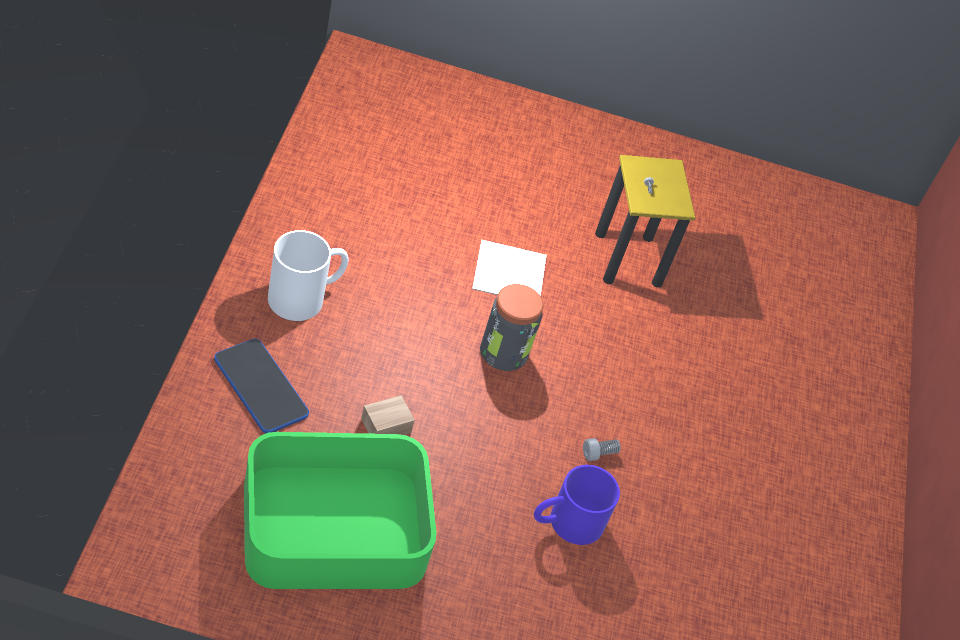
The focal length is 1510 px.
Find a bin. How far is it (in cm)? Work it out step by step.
Position in the image: (337, 511)
Edge pixels: (244, 510), (433, 510)
Size in pixels = 433 − 244 = 189 px
Physical size ≈ 24.2 cm
Distance = focal length × physical size ÷ size in pixels = 1510 × 24.2 ÷ 189 = 193.3 cm
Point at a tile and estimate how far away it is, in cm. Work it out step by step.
Position in the image: (507, 268)
Edge pixels: (477, 265), (542, 277)
Size in pixels = √((542 − 477)² + (277 − 265)²) = 66 px
Physical size ≈ 10.3 cm
Distance = focal length × physical size ÷ size in pixels = 1510 × 10.3 ÷ 66 = 235.7 cm
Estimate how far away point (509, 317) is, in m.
2.127
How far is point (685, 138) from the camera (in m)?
2.627
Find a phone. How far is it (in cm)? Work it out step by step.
Position in the image: (261, 385)
Edge pixels: (240, 399), (281, 371)
Size in pixels = √((281 − 240)² + (399 − 371)²) = 50 px
Physical size ≈ 7.3 cm
Distance = focal length × physical size ÷ size in pixels = 1510 × 7.3 ÷ 50 = 220.5 cm
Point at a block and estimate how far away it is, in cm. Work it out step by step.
Position in the image: (388, 417)
Edge pixels: (365, 425), (410, 412)
Size in pixels = √((410 − 365)² + (425 − 412)²) = 47 px
Physical size ≈ 6.5 cm
Distance = focal length × physical size ÷ size in pixels = 1510 × 6.5 ÷ 47 = 208.8 cm
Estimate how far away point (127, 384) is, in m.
3.168
